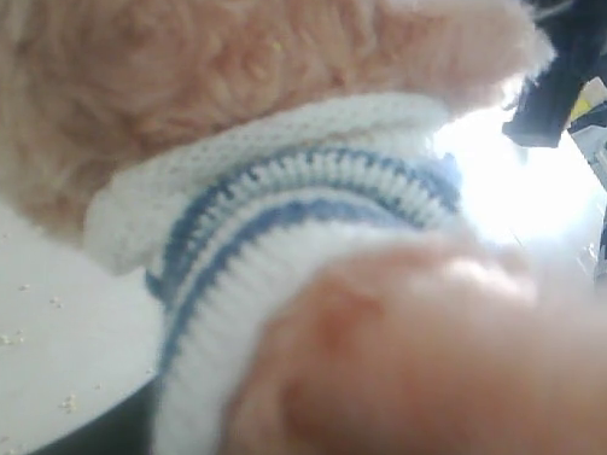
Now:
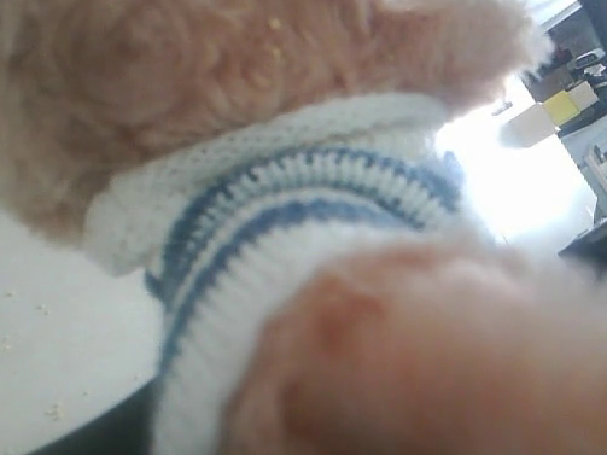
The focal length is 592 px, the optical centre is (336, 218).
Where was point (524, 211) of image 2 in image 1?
[534, 208]
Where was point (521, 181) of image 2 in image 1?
[532, 178]
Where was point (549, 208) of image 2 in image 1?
[560, 204]
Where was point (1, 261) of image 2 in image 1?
[15, 254]
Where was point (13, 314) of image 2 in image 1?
[27, 307]
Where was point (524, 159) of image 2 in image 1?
[534, 156]
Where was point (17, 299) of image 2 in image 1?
[31, 293]
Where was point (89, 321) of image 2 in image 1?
[102, 315]
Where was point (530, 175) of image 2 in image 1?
[540, 172]
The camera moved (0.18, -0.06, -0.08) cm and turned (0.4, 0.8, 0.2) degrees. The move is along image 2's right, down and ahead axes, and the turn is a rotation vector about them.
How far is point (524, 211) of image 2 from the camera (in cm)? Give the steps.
Same point in image 1: (534, 208)
Lens distortion: small
Corrected for the turn = (534, 208) rotated by (-0.4, -0.8, -0.2) degrees = (525, 211)
Parallax in x = 525 − 524 = 1 px, too small to triangulate
Estimated depth ≈ 104.4 cm
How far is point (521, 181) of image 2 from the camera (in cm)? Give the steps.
Same point in image 1: (532, 178)
Lens distortion: small
Corrected for the turn = (532, 178) rotated by (-0.4, -0.8, -0.2) degrees = (523, 182)
Parallax in x = 523 − 521 = 2 px, too small to triangulate
Estimated depth ≈ 116.3 cm
